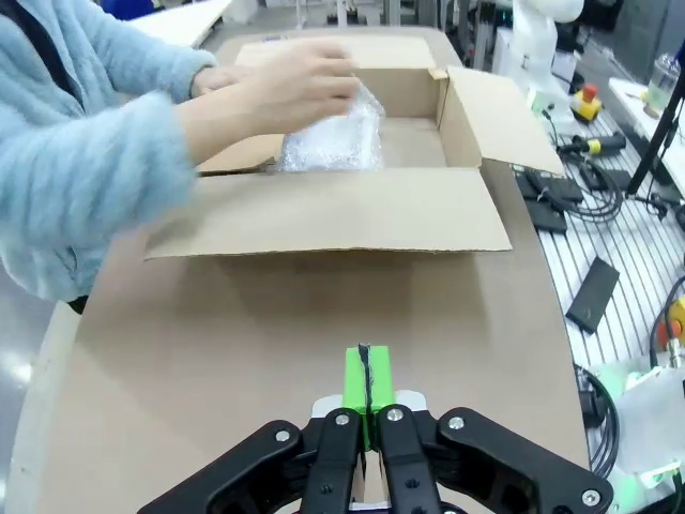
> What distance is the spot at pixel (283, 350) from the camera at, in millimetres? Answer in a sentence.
Relative to the camera, the spot at pixel (283, 350) sits at a depth of 397 mm.
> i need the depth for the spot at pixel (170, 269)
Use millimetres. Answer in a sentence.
From the viewpoint of this photo, the spot at pixel (170, 269) is 461 mm away.
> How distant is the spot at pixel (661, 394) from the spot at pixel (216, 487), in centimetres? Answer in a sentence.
The straight-line distance between the spot at pixel (216, 487) and the spot at pixel (661, 394) is 51.1 cm.
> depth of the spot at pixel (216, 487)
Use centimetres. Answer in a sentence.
The depth of the spot at pixel (216, 487) is 7.7 cm.
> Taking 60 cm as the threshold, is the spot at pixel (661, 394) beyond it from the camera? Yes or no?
No.
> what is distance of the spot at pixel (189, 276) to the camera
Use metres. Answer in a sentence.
Measured from the camera, the spot at pixel (189, 276) is 0.454 m away.
